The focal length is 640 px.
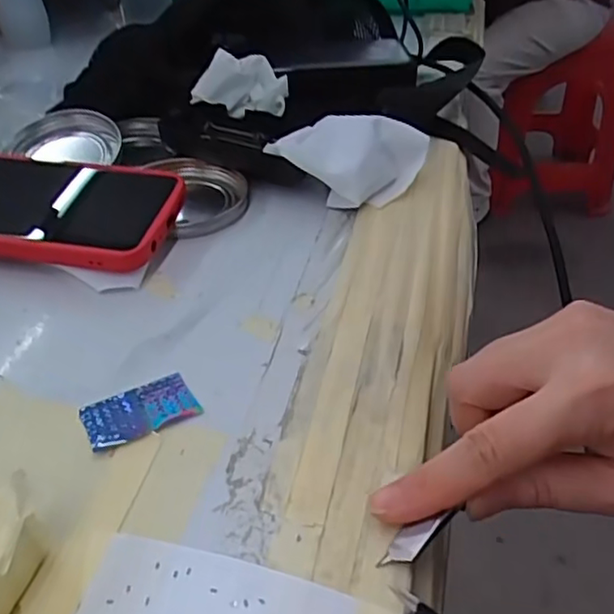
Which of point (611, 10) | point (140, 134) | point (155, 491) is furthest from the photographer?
point (611, 10)

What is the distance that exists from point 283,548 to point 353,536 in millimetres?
24

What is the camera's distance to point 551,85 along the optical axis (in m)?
1.797

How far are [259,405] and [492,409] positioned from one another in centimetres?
9.4

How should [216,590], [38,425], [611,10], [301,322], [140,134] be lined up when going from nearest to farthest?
[216,590], [38,425], [301,322], [140,134], [611,10]

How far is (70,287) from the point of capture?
0.329 metres

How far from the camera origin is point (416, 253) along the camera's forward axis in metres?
0.341

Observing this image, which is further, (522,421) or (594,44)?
(594,44)

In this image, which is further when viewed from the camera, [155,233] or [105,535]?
[155,233]

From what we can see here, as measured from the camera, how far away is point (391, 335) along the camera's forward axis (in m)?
0.291

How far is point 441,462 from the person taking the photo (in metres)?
0.220

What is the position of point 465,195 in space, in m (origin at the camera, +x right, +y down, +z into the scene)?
(0.099, -0.070, 0.399)

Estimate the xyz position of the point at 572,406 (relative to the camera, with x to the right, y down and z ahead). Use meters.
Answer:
(0.085, 0.032, 0.206)

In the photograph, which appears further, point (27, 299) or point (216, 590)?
point (27, 299)

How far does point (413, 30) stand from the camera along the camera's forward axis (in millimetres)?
482

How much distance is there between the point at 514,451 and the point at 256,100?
312 mm

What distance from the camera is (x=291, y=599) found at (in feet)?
0.668

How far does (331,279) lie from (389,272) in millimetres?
30

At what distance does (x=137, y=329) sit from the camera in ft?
1.004

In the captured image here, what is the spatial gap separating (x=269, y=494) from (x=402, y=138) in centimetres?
24.4

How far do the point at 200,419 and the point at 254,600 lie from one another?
8.0 centimetres

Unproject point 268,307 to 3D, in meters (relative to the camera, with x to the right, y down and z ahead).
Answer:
(-0.019, 0.000, 0.319)

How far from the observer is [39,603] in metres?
0.202
